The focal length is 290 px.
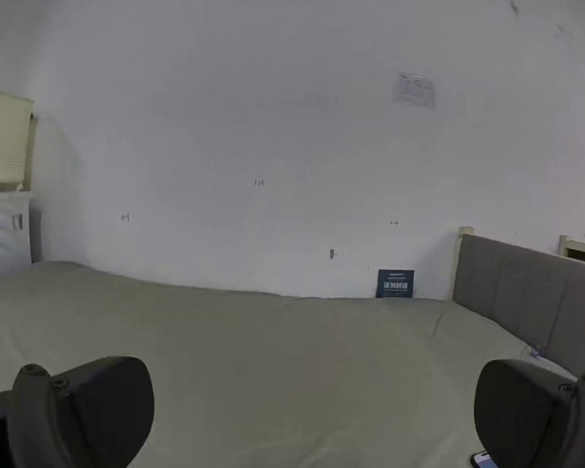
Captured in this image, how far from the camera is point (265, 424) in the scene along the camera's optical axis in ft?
1.501

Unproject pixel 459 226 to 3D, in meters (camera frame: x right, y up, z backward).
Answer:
(0.806, 0.029, -1.244)

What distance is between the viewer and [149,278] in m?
1.263

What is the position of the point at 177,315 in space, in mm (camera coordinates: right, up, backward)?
(-382, -269, -895)

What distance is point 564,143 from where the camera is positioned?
1173 mm

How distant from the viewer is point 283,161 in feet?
3.946

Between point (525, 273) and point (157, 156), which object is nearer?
point (525, 273)

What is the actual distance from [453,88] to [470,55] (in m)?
0.255

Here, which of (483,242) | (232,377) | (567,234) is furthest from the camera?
(567,234)

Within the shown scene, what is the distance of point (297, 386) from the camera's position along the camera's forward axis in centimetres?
58.5

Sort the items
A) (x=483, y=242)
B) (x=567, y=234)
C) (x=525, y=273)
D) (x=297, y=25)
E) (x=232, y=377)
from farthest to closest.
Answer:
(x=567, y=234), (x=297, y=25), (x=483, y=242), (x=525, y=273), (x=232, y=377)

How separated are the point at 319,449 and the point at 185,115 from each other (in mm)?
1277

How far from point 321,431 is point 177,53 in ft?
4.898

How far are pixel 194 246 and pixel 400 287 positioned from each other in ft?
3.129

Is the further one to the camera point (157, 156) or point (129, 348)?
point (157, 156)

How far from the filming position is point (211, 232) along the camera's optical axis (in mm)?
1238

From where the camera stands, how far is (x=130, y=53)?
3.659ft

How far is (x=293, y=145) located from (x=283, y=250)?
45.4 centimetres

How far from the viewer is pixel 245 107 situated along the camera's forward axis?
1169mm

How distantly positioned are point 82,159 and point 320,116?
1196mm

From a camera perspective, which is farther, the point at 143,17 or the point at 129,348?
the point at 143,17

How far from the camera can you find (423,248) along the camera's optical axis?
4.115 feet

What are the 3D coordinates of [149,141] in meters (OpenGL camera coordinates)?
(-0.662, 0.411, -1.183)
